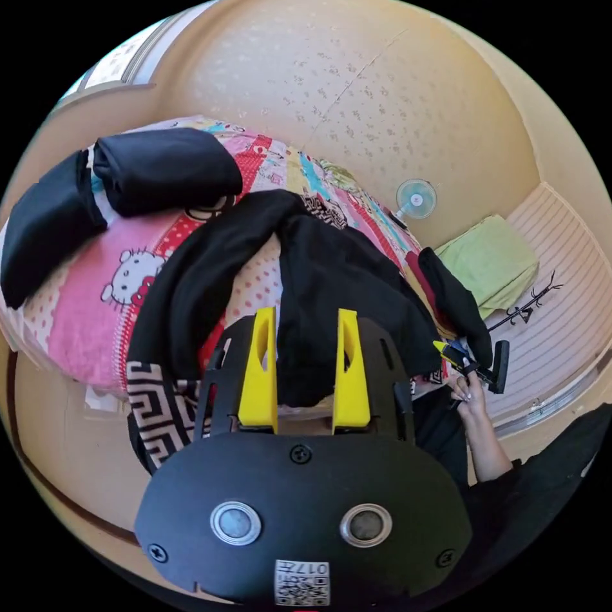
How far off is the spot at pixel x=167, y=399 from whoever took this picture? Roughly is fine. 141 mm
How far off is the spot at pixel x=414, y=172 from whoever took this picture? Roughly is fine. 1469 mm
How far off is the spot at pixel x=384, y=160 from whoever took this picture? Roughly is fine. 1403 mm
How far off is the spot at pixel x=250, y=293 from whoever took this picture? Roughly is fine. 262 mm
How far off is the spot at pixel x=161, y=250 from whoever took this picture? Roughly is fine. 216 mm
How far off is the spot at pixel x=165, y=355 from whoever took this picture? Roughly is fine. 150 mm
